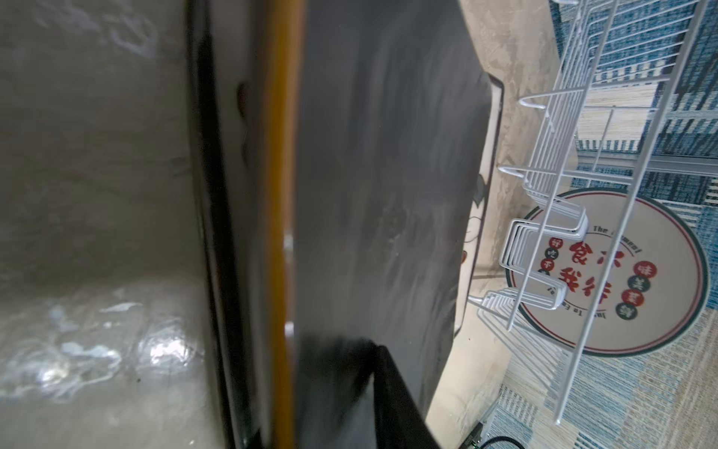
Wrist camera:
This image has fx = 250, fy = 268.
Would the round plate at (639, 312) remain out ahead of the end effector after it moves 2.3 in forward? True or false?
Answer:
true
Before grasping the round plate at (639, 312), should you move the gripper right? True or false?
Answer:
true
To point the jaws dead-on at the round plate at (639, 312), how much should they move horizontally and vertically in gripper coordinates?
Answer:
right by 13.2 in, then down by 5.1 in
